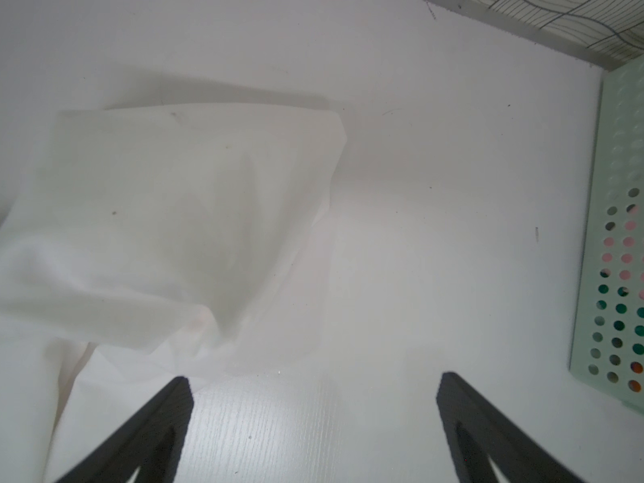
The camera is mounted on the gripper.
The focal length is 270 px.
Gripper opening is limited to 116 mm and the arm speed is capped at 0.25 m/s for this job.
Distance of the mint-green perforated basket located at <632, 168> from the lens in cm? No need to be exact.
27 cm
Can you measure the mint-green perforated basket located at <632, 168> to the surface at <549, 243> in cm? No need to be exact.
9 cm
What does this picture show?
Two dark gripper fingers reach over a white surface with a crumpled, thin white sheet on the left and part of a pale green container with round holes on the right.
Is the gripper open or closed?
It is open.
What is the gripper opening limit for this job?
The gripper opening is limited to 116 mm.
